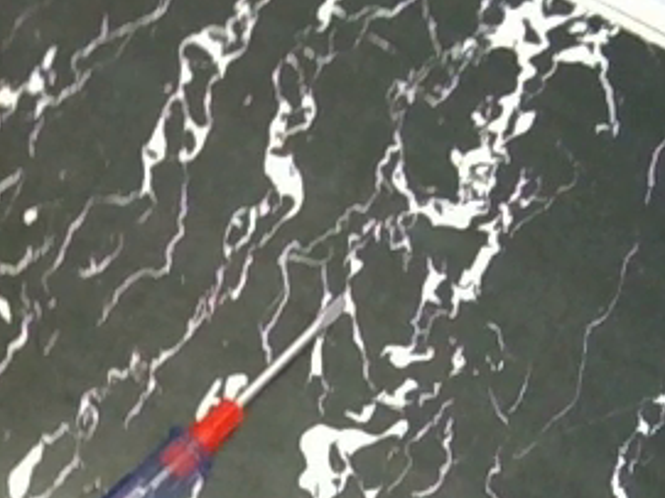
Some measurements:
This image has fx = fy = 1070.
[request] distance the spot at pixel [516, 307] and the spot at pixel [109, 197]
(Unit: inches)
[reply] 7.7 in
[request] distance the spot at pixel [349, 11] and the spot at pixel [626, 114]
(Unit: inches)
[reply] 5.9 in
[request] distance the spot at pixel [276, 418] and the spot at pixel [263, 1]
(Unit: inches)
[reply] 8.7 in
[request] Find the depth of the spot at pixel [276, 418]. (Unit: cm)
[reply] 46.7 cm
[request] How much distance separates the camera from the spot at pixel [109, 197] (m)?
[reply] 0.495 m
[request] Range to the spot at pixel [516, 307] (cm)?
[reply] 52.0 cm
